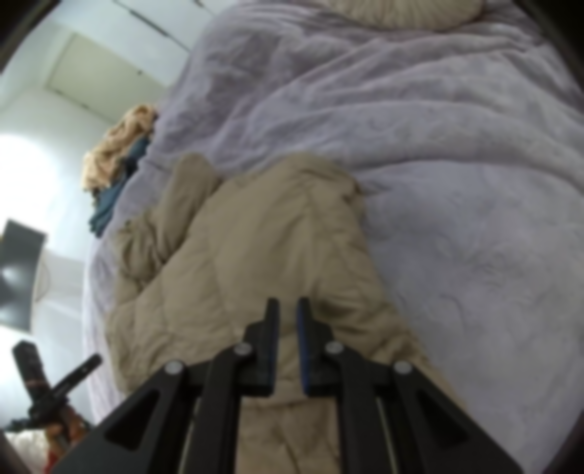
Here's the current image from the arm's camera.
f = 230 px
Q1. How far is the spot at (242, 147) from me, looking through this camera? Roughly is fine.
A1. 312 millimeters

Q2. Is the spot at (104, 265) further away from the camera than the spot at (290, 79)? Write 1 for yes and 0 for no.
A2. 1

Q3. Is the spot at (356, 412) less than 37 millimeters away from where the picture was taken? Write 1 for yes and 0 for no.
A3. 0

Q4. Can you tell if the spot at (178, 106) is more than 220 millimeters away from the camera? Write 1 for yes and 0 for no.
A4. 1

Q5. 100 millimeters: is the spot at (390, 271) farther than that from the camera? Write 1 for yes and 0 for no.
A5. 1

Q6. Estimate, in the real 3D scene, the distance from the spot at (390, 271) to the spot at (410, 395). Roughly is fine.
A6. 112 millimeters

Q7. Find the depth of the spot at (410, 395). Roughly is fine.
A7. 51 millimeters

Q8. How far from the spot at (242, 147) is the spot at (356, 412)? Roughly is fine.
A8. 342 millimeters

